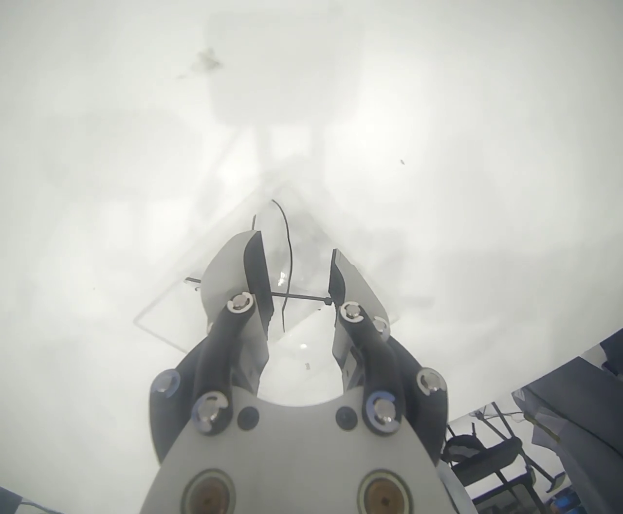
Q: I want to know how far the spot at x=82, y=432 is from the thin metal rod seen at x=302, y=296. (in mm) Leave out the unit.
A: 257
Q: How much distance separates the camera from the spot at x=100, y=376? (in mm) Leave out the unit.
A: 172
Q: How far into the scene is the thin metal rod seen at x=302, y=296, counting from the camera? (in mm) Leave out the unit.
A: 165
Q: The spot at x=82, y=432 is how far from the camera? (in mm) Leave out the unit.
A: 200
